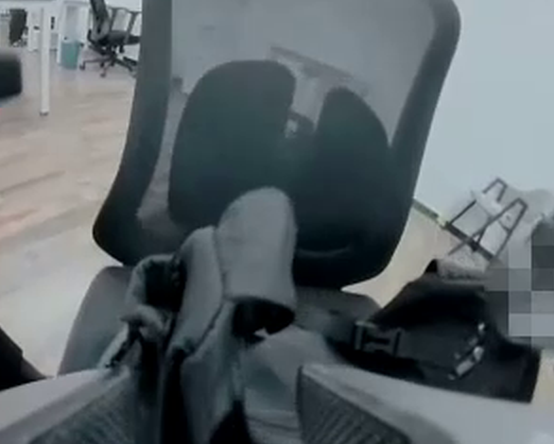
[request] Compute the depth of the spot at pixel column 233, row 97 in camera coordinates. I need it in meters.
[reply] ~0.342 meters
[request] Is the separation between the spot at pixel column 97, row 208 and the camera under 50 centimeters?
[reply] no
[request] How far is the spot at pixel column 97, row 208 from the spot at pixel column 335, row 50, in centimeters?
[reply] ~103.7 centimeters
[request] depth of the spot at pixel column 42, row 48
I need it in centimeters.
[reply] ~118.8 centimeters
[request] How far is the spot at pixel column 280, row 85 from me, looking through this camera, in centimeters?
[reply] ~36.2 centimeters
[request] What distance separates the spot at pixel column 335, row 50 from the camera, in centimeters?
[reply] ~38.5 centimeters
